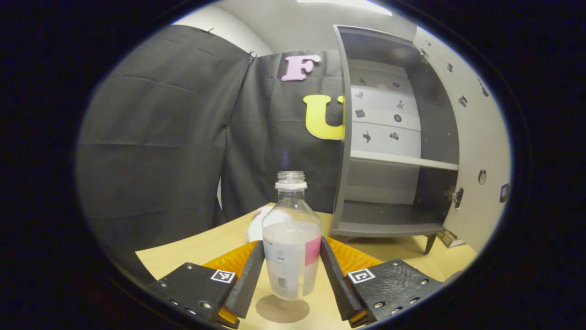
<question>What depth does the camera see the wooden table @ x=197, y=250 at?</question>
<answer>12.2 inches</answer>
<question>Compare the depth of the white round coaster @ x=256, y=223 and the white shelf @ x=403, y=159; which is closer to the camera?</question>
<answer>the white shelf</answer>
<question>Find the depth of the spot at pixel x=196, y=247.</question>
<answer>12.5 inches</answer>
<question>Quick check: how far is the white round coaster @ x=256, y=223 from the spot at pixel x=383, y=156?</question>
<answer>16.6 inches</answer>
